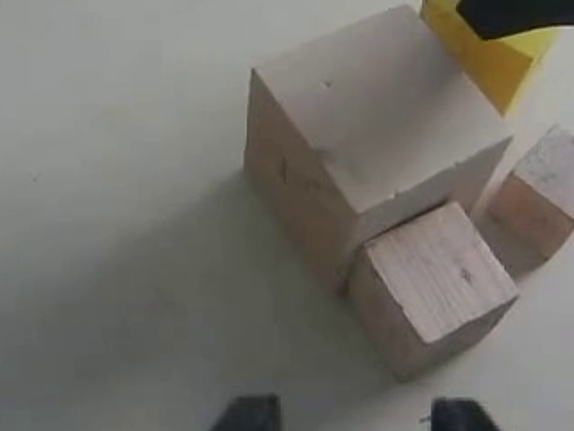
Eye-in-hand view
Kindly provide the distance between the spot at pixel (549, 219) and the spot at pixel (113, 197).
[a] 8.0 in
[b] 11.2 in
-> a
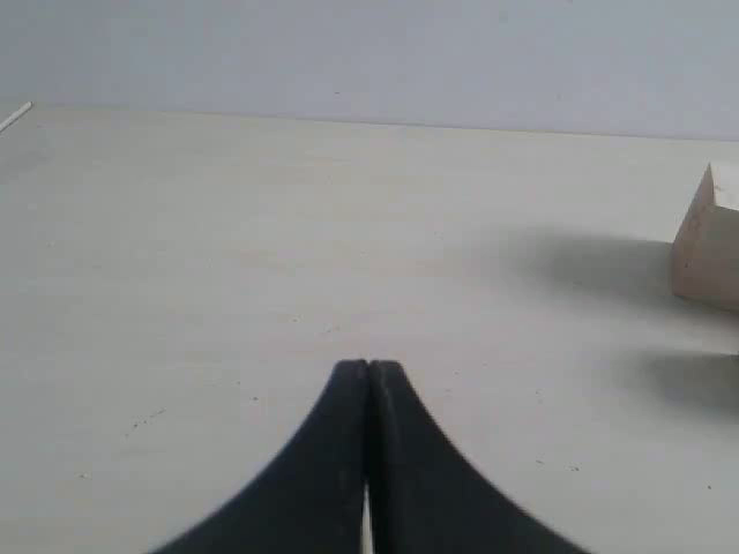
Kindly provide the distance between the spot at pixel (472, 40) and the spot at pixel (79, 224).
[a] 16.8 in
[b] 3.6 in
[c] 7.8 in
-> a
